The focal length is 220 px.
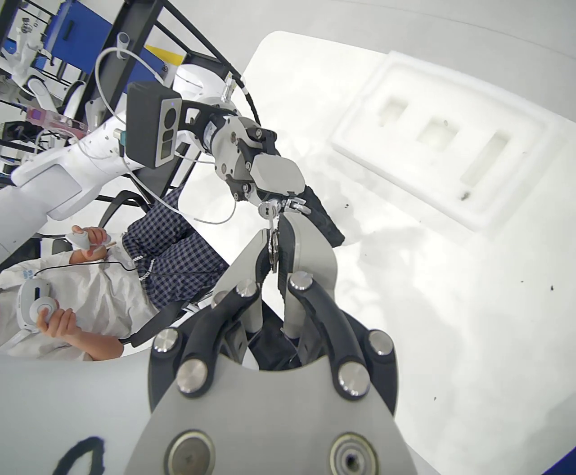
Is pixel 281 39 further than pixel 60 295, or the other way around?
pixel 60 295

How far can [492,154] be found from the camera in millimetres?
314

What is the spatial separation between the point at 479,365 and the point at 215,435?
47.6 cm

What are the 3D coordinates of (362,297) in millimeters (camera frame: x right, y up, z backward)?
(161, -136, -419)

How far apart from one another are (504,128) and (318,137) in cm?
32.8

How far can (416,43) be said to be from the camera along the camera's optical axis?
0.930m

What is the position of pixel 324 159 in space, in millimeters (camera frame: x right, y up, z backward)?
(95, 153, -476)

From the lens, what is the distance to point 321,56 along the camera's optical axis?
1.605 ft

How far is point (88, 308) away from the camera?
2.147 ft

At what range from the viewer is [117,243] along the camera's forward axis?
835 mm

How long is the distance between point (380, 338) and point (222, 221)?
567 mm

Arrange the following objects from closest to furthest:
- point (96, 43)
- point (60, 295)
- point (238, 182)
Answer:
point (238, 182)
point (60, 295)
point (96, 43)

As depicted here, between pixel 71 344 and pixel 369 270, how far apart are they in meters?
0.887

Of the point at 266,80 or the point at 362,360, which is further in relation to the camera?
the point at 266,80

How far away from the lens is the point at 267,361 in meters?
0.816

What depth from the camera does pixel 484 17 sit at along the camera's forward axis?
79.6cm

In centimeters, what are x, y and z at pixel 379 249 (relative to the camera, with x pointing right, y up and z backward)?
(18.9, -4.2, -41.2)

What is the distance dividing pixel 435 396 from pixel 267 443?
18.68 inches

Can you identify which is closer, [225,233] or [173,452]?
[173,452]

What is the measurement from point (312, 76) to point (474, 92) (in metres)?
0.333

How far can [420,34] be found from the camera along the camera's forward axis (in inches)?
36.37

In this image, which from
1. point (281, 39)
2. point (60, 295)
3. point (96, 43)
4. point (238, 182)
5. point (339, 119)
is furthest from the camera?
point (96, 43)

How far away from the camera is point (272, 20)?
1314 mm
